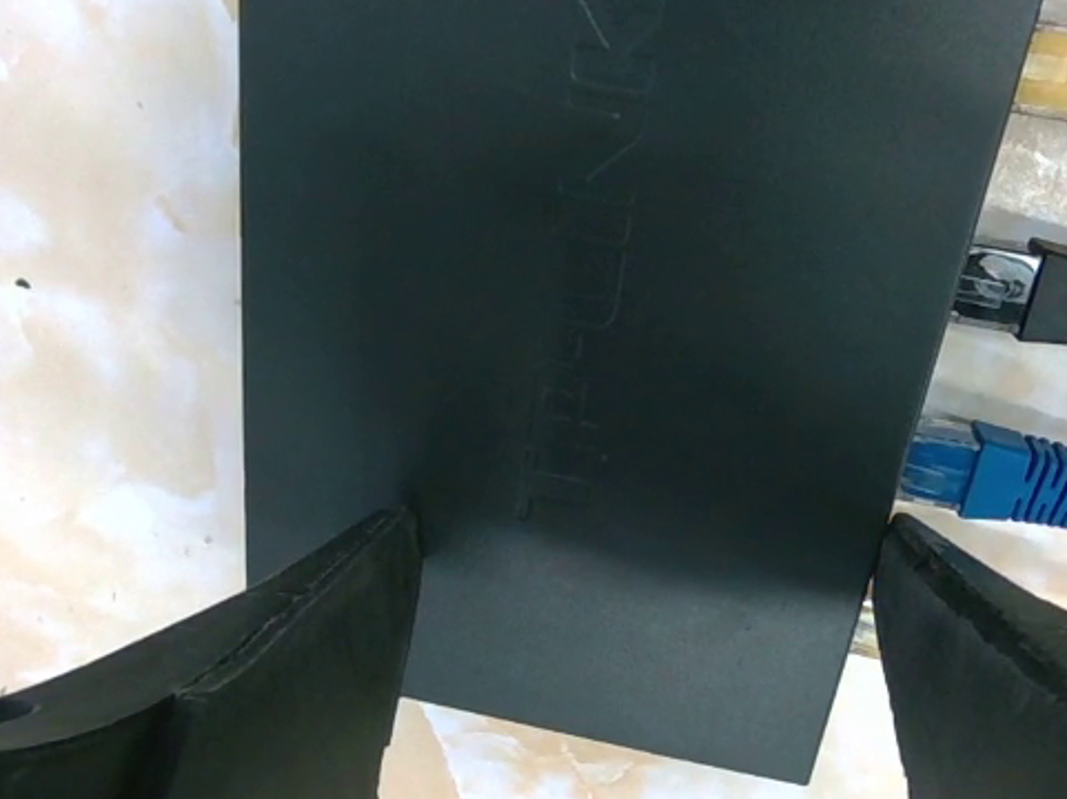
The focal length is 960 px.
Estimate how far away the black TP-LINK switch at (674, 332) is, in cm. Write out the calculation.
True span ~ 9.9 cm
Endpoints: (242, 332), (943, 332)
Apparent span = 943 - 242 = 701 px
Distance from the camera = focal length * true span / apparent span = 960 * 9.9 / 701 = 13.6 cm
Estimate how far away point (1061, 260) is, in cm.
13.0
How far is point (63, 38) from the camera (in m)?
0.154
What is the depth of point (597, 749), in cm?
19.6
